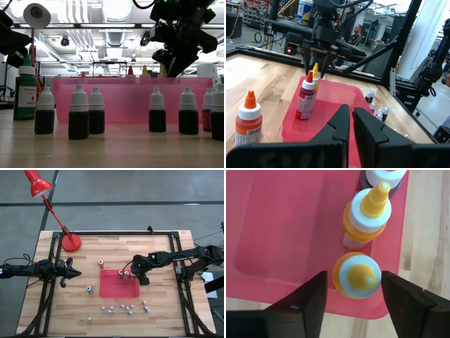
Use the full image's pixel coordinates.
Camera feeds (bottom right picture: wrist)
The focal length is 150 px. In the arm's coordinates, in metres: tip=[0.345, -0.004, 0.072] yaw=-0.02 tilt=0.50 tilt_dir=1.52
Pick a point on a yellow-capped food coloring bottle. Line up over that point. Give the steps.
Yellow-capped food coloring bottle: pixel (356, 274)
Going straight down, the gripper lands at: (357, 279)
Gap right in the image ≈ -0.002 m
Gap up in the image ≈ 0.004 m
Image right, in the arm's axes = (cos(yaw), sin(yaw)) = (cos(-0.02), sin(-0.02)) = (1.000, -0.020)
Image up, in the arm's axes = (-sin(yaw), cos(yaw)) = (0.020, 1.000)
Move = gap right × image right + gap up × image up = -0.002 × (1.000, -0.020) + 0.004 × (0.020, 1.000) = (-0.002, 0.004) m
New position = tip + move = (0.345, -0.004) + (-0.002, 0.004) = (0.343, 0.000) m
Length of the move = √((-0.002)² + 0.004²) = 0.004 m
Lined up already (within 0.02 m)? 0.004 < 0.02, so yes
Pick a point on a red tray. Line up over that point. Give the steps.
Red tray: pixel (288, 230)
Going straight down, the gripper lands at: (357, 279)
Gap right in the image ≈ -0.078 m
Gap up in the image ≈ 0.058 m
Image right, in the arm's axes = (cos(yaw), sin(yaw)) = (cos(-0.02), sin(-0.02)) = (1.000, -0.020)
Image up, in the arm's axes = (-sin(yaw), cos(yaw)) = (0.020, 1.000)
Move = gap right × image right + gap up × image up = -0.078 × (1.000, -0.020) + 0.058 × (0.020, 1.000) = (-0.077, 0.060) m
New position = tip + move = (0.345, -0.004) + (-0.077, 0.060) = (0.268, 0.056) m
Length of the move = √((-0.077)² + 0.060²) = 0.098 m
Lined up already (within 0.02 m)? 0.098 ≥ 0.02, so no
